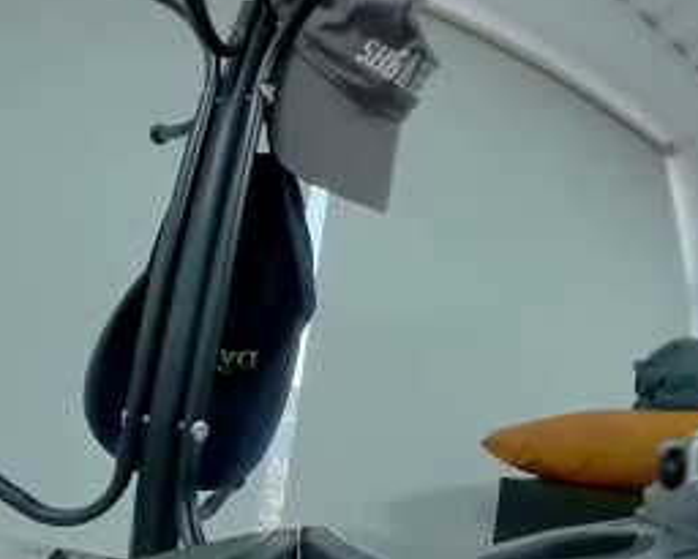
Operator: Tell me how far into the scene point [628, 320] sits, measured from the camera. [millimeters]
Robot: 1383
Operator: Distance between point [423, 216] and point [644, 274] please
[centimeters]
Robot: 106.2
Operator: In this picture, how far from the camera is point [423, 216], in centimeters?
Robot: 112.6
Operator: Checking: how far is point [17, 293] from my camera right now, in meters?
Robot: 0.685
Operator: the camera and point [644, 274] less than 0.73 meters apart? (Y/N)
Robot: N
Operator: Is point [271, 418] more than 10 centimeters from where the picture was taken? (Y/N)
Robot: Y
